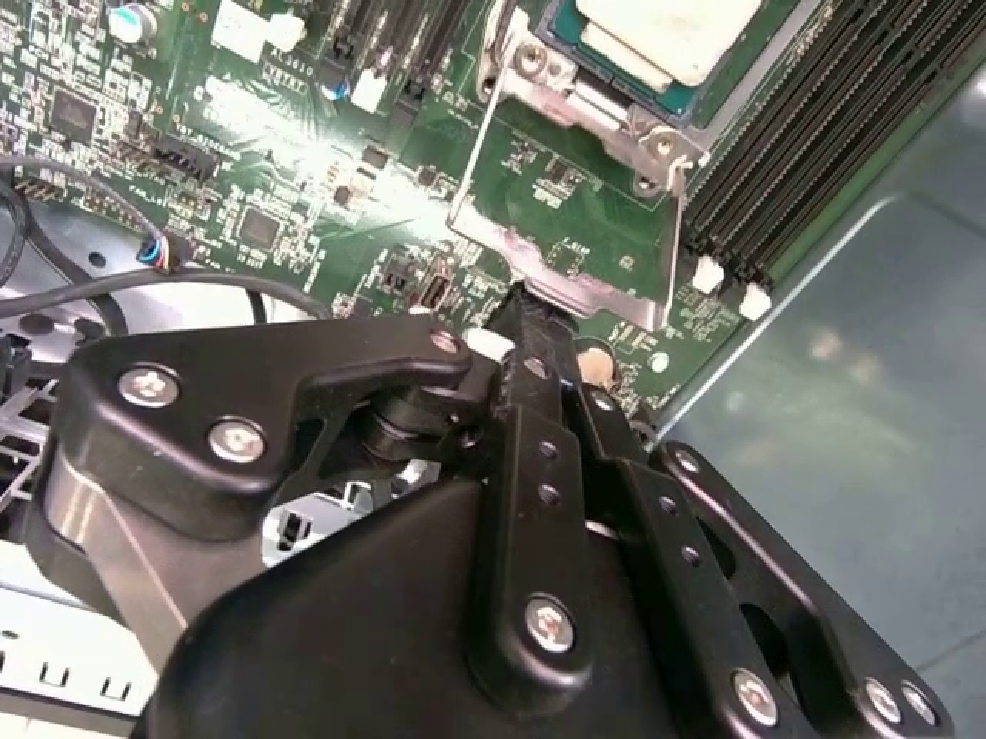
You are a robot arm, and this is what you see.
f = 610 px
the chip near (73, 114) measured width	0.012 meters
